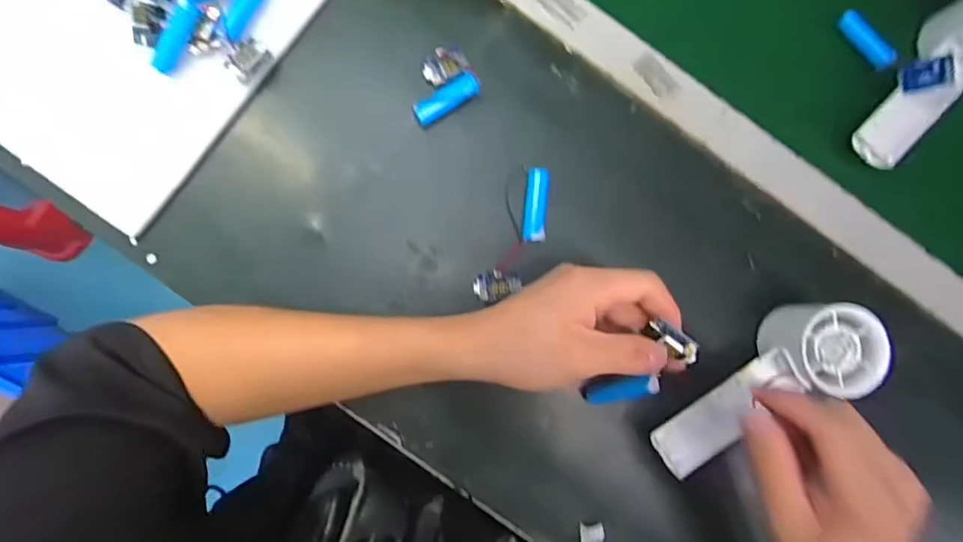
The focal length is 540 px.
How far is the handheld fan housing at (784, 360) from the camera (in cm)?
35.6
